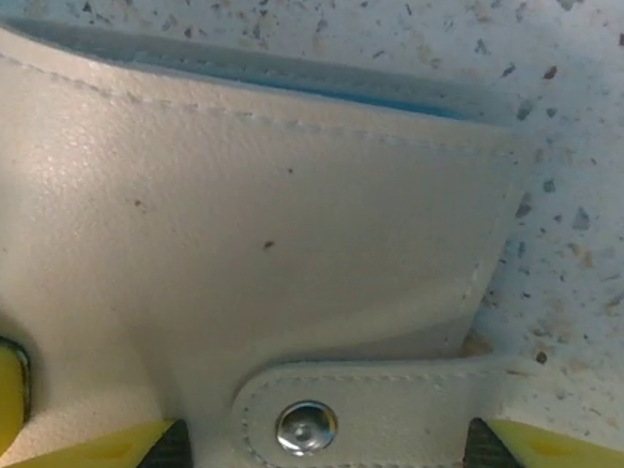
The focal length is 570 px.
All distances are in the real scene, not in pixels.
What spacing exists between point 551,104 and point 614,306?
3.6 centimetres

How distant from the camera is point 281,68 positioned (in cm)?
10.2

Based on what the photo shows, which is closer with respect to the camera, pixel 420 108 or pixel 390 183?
pixel 390 183

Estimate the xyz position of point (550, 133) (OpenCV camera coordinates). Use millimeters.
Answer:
(40, -17, 95)

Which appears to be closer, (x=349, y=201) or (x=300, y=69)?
(x=349, y=201)

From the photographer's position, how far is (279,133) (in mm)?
75

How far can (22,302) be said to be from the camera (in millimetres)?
83

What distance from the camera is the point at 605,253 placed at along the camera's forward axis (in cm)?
9.6

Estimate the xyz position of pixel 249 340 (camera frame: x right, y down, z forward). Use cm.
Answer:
(-1.0, 1.6, 8.7)

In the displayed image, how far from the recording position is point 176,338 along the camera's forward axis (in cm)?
8.6

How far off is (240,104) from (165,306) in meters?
0.03

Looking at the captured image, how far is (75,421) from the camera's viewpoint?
9.0 centimetres

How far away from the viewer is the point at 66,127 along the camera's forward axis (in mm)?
74

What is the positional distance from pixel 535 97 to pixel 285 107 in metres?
0.05

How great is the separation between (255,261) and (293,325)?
0.040 feet

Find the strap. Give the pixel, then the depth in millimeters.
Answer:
(360,417), 91 millimeters

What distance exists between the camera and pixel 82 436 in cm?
9.1
